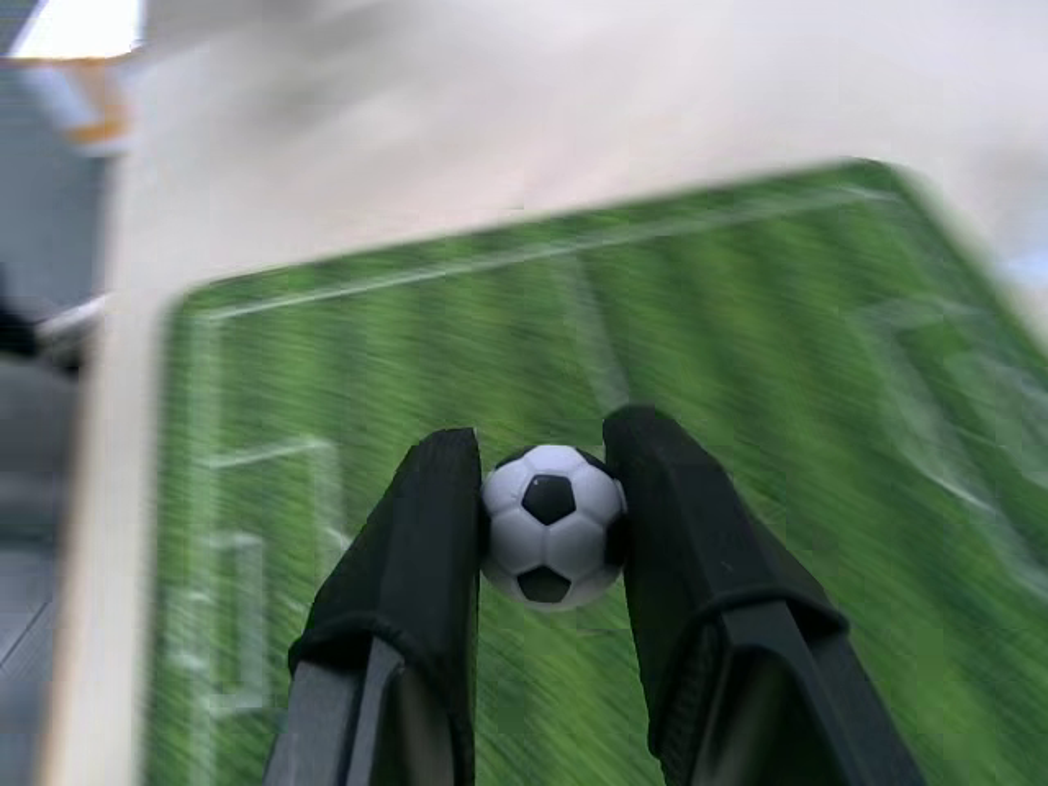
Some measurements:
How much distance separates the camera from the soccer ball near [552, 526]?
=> I'd estimate 8.2 cm.
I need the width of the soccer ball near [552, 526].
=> Best guess: 1.6 cm.
